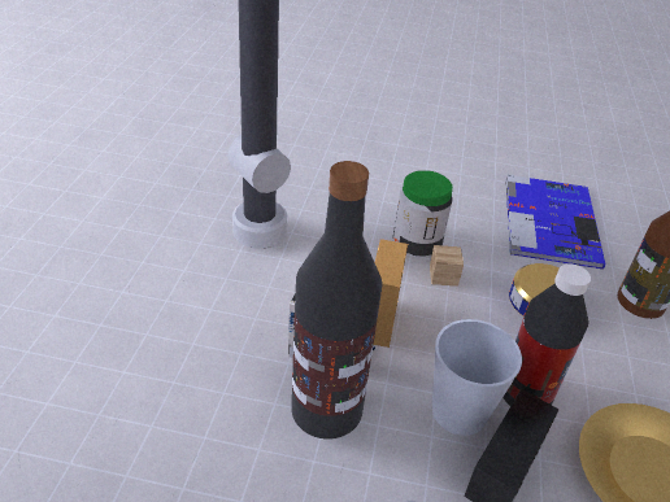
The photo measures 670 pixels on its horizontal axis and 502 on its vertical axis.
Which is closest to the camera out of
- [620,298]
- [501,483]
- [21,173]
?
[501,483]

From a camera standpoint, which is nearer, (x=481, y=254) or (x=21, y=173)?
(x=481, y=254)

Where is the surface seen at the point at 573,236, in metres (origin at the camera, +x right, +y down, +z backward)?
(0.344, -0.021, -0.924)

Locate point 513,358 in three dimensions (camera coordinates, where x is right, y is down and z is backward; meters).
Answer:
(0.178, 0.107, -0.641)

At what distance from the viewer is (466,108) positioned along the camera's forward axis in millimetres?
1220

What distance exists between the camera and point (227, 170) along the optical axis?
101.0cm

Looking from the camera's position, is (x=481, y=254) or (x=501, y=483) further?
(x=481, y=254)

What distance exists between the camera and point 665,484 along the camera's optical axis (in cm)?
63.9

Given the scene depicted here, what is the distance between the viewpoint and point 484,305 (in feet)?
2.69

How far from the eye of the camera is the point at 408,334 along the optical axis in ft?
2.55

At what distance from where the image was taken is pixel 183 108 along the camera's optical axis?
3.761 feet

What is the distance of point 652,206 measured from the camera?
101.3 centimetres

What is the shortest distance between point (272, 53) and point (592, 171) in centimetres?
62.9

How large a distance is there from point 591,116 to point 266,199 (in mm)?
729

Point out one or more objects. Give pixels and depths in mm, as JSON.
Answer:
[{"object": "box", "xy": [391, 282], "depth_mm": 697}, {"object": "cup", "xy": [474, 362], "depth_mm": 689}, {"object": "book", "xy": [552, 222], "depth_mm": 947}, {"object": "bottle", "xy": [551, 335], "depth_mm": 619}]

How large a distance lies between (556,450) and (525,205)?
0.42 meters

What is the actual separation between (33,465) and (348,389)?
0.30 meters

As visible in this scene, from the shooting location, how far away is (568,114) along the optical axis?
122.9 centimetres
